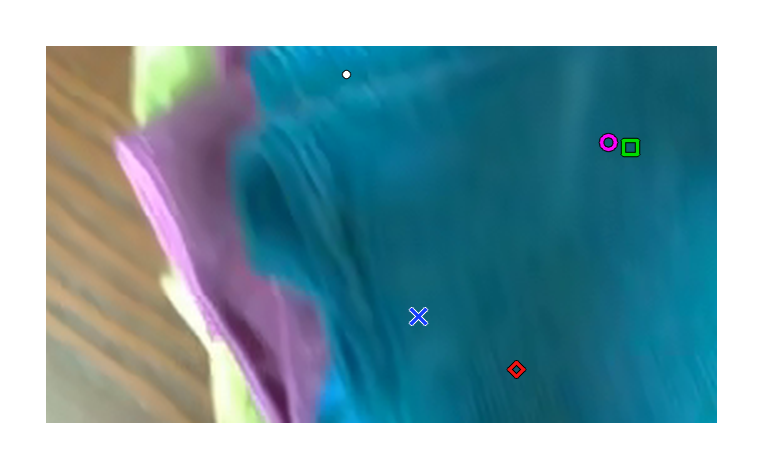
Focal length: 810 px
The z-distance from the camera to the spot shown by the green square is 176 mm.
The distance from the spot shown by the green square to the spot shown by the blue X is 60 mm.
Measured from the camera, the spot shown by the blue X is 164 mm away.
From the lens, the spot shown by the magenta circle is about 174 mm away.
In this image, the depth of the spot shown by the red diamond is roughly 173 mm.
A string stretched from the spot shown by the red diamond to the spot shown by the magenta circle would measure 53 mm.
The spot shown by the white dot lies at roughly 171 mm from the camera.
